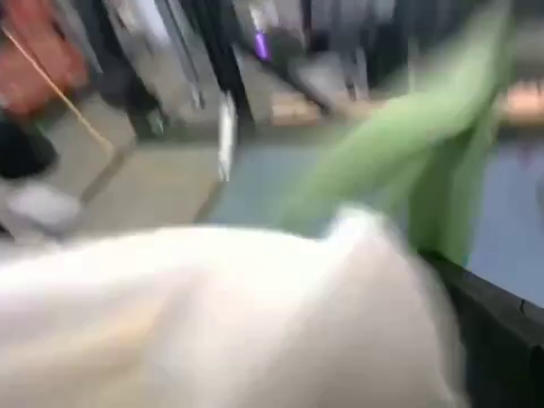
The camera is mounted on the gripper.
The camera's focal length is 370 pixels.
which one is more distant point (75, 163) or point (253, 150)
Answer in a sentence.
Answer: Point (75, 163) sits farther back.
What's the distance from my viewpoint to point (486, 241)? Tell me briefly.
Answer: About 0.444 m from the camera.
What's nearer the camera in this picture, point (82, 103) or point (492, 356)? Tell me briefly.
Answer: Looks like point (492, 356).
